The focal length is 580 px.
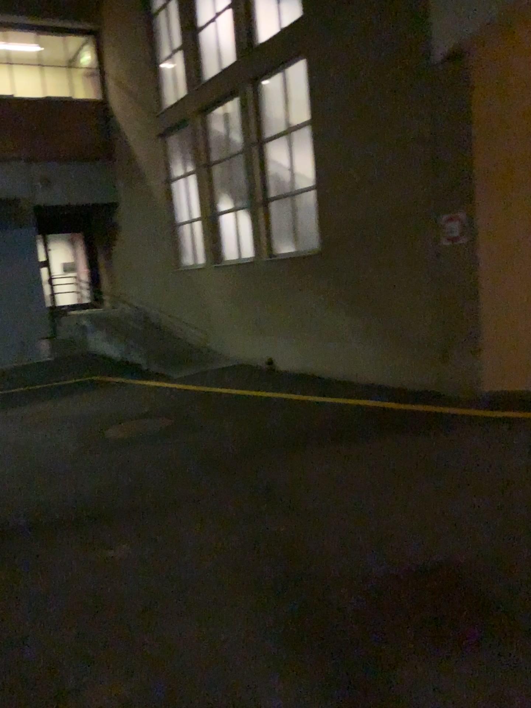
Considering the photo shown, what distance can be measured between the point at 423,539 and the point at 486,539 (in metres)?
0.34

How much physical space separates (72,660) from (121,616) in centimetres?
34

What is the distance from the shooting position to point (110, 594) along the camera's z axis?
3.01m

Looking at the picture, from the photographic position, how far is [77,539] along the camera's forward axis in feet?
12.4

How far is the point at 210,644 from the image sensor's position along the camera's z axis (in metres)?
2.49

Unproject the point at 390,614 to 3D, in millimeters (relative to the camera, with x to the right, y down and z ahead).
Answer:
(559, 1191, 2600)

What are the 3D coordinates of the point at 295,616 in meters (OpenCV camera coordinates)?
(0.14, 1.22, 2.63)

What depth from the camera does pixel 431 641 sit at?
2.38 meters

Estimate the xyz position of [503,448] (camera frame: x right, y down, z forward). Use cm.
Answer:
(188, 80, 461)

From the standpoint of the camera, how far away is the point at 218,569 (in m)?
3.14

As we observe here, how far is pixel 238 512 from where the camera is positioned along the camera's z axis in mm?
3924

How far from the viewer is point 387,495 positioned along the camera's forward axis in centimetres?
393

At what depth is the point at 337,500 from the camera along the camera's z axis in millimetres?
3936

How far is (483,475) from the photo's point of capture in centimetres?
410
